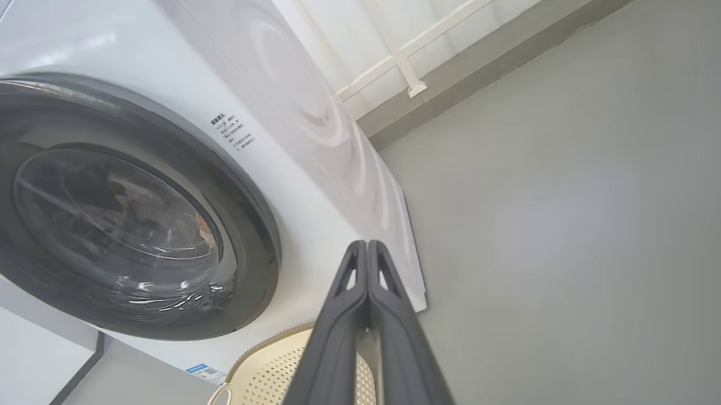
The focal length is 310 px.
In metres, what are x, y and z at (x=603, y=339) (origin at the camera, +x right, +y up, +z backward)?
(0.330, -0.186, -0.402)

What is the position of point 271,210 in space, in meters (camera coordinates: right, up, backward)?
(-0.125, -0.011, -0.431)

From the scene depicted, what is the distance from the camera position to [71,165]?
1.265 feet

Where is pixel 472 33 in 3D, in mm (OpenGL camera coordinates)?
(428, 652, -1231)

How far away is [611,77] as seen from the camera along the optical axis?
77.1 cm

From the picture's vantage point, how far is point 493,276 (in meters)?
0.571

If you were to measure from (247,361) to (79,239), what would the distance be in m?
0.370

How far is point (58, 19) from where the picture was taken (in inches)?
11.61

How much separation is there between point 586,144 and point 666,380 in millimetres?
488

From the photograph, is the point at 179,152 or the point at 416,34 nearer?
the point at 179,152

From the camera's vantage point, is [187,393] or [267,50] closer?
[267,50]

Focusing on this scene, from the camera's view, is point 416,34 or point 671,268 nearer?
point 671,268

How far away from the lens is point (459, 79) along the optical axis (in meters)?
1.105

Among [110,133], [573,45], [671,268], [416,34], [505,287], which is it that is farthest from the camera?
[416,34]

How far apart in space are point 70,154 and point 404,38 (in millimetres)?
1119

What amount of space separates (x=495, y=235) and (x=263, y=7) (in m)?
0.625

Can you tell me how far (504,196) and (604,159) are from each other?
19.6 centimetres

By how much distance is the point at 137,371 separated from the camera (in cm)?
110.7

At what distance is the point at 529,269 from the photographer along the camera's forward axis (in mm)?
539

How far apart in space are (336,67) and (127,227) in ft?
3.234

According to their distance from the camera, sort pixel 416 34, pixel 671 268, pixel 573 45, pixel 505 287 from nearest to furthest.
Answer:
pixel 671 268 → pixel 505 287 → pixel 573 45 → pixel 416 34

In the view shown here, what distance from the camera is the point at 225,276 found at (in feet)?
1.594

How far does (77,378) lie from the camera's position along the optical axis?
1418 millimetres
